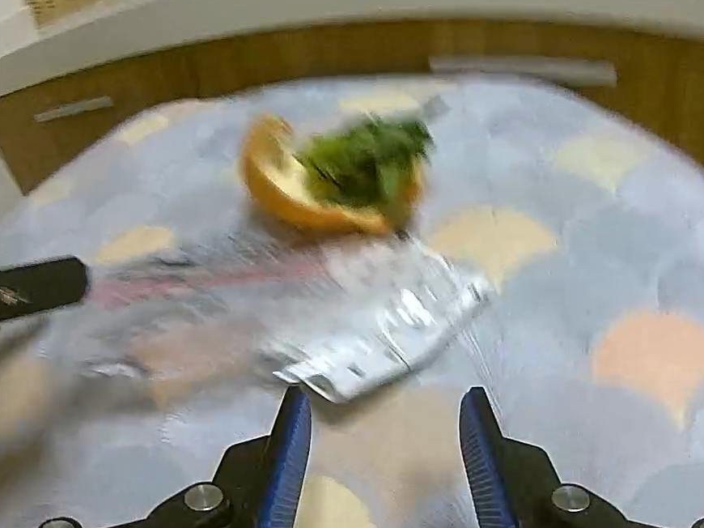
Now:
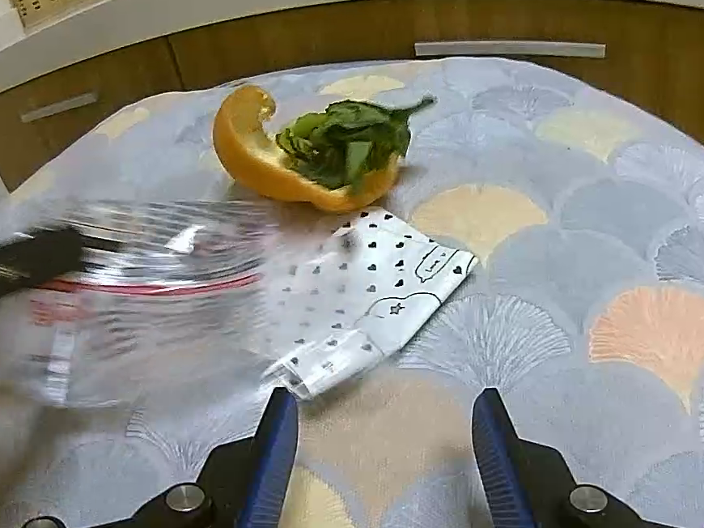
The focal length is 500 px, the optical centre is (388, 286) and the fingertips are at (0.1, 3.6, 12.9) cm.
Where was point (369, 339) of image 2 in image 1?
[386, 353]
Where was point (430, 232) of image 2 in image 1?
[446, 254]
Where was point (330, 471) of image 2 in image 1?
[350, 477]
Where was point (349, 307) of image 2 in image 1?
[367, 322]
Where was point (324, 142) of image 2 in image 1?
[349, 167]
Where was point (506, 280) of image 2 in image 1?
[516, 302]
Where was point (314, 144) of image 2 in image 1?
[338, 169]
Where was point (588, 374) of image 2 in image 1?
[590, 393]
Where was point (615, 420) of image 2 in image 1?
[613, 436]
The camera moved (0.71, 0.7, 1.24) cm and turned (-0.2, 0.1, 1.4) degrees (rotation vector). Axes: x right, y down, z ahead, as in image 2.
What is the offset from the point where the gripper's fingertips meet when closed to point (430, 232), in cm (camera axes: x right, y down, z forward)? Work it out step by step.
In image 1: (446, 254)
Lens distortion: small
With the camera's turn undone = (446, 254) rotated by (0.2, -0.1, -1.4) degrees = (444, 251)
Disparity in y = 251 - 232 = 19 px
Pixels from centre = 251 - 286 = -35 px
Depth = (focal length * move down - pixels from centre * move ahead) / disparity = (500 * 0.7 - (-35) * 1.24) / 19 = (350 - (-43.4)) / 19 = 393.4 / 19 = 20.7 cm
Right of the camera = (x - centre x) * depth / focal length = (430 - 388) * 20.7 / 500 = 1.7 cm
Down from the camera = (y - centre y) * depth / focal length = (232 - 286) * 20.7 / 500 = -2.2 cm
From the fingertips = (right, down, depth) - fingertips = (1.7, -2.2, 20.7) - (0.1, 3.6, 12.9) = (1.6, -5.8, 7.8) cm
Between the fingers? no
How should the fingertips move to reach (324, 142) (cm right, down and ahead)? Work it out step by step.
In image 1: (349, 167)
Lens distortion: too large to triangulate
Estimated depth: about 19.8 cm
Right of the camera: about -2.6 cm
Down from the camera: about -5.9 cm
From the fingertips = (right, down, depth) - fingertips = (-2.6, -5.9, 19.8) - (0.1, 3.6, 12.9) = (-2.7, -9.5, 6.9) cm
Between the fingers? no
